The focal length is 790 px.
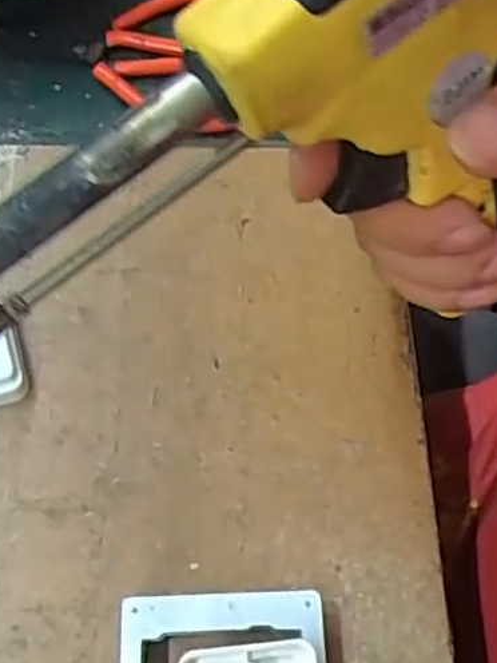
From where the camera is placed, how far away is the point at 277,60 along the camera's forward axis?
0.17 m

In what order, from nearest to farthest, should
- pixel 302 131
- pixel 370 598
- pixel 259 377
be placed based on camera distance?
pixel 302 131
pixel 370 598
pixel 259 377

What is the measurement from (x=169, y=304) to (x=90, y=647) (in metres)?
0.12

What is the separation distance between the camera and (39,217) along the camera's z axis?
0.568ft

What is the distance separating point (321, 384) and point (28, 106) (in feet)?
0.58

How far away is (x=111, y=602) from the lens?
25.2 centimetres

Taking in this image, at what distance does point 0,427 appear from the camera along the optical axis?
0.898 feet

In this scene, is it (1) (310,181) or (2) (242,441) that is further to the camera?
(2) (242,441)

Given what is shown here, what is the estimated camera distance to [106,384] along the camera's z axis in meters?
0.29

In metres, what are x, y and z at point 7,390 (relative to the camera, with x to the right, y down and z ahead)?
(-0.083, 0.021, 0.272)

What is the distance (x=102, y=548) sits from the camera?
26.0cm

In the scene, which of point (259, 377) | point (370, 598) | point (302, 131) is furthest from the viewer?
point (259, 377)

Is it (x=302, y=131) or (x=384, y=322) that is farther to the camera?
(x=384, y=322)

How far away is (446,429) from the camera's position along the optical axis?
393 mm

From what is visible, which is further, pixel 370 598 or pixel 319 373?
pixel 319 373

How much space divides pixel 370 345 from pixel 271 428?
51mm

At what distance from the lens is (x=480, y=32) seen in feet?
0.64

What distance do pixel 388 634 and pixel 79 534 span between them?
10.6 centimetres

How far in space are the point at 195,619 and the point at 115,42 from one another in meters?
0.25

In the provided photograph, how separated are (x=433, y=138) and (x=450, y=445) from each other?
8.32 inches

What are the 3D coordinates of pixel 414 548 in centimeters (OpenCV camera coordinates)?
(5.6, 7.3, 26.5)

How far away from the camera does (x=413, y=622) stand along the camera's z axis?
0.832 feet

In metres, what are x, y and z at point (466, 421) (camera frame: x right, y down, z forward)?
(0.109, 0.045, 0.392)
